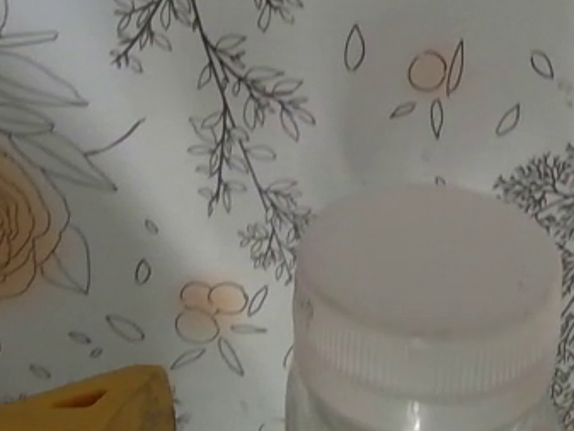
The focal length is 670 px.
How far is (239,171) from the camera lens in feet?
0.420

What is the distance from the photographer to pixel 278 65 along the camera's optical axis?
0.117 meters

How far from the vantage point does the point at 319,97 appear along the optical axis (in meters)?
0.120

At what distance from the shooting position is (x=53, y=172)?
12.7cm

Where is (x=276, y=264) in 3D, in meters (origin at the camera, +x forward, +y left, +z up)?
(0.140, 0.002, -0.010)

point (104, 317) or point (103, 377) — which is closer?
point (103, 377)

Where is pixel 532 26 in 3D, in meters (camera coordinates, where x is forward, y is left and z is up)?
(0.114, -0.044, 0.034)

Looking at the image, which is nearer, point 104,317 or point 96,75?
point 96,75

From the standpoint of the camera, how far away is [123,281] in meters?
0.141

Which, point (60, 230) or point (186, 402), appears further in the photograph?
point (186, 402)

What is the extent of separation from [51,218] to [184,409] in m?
0.056

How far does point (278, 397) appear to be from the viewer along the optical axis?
161 mm

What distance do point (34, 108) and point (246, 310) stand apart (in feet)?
0.191

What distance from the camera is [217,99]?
120 millimetres

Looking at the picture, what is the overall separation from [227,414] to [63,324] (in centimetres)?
4.3

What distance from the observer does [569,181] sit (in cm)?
13.2

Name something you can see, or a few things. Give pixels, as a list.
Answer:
- clear white-capped plastic bottle (423, 317)

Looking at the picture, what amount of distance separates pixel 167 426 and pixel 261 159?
0.163ft
